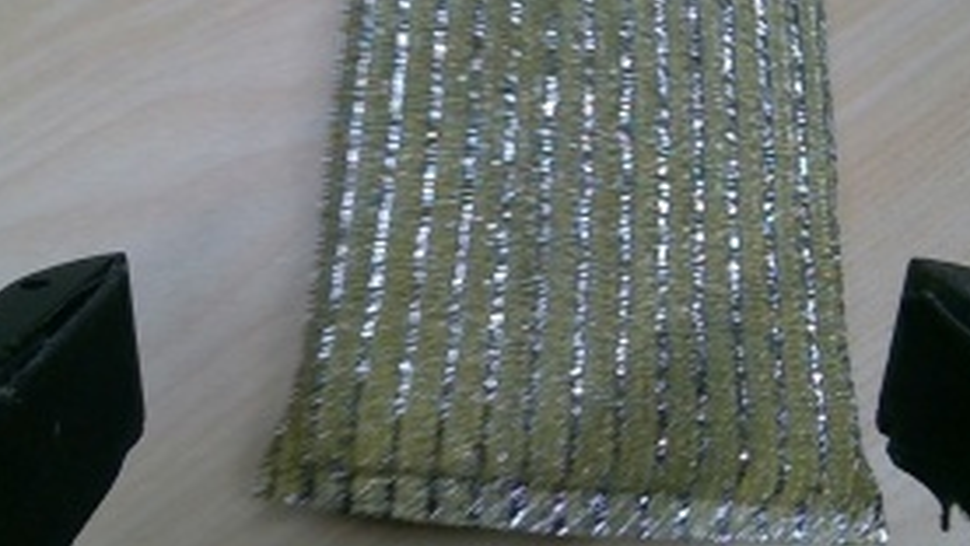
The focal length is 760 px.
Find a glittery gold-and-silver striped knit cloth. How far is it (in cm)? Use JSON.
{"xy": [572, 376], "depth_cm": 12.6}
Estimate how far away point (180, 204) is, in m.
0.139
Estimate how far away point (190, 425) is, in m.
0.129
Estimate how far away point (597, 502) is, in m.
0.121
